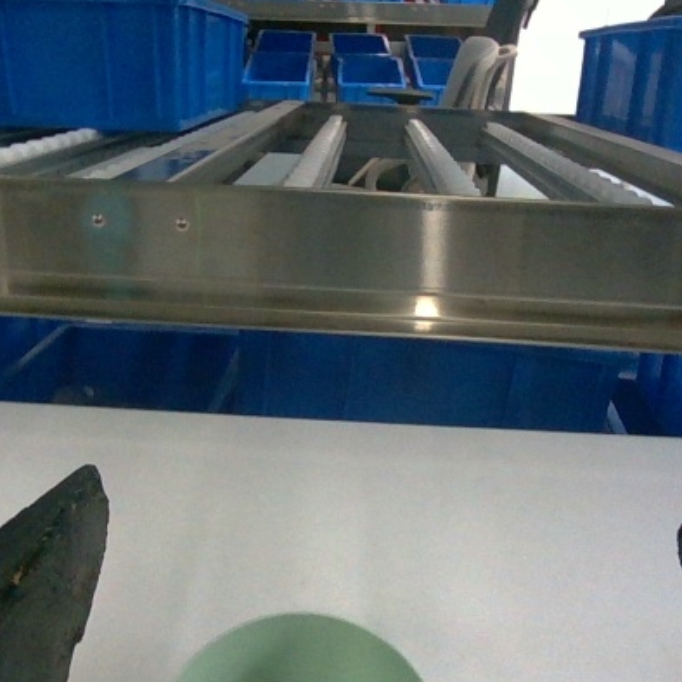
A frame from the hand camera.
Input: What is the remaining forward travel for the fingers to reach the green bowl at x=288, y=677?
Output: 0.127 metres from the fingertips.
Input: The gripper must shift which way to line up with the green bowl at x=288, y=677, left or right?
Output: Left!
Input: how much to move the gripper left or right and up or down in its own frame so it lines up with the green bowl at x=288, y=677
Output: Move 0.034 metres left and 0.237 metres down.
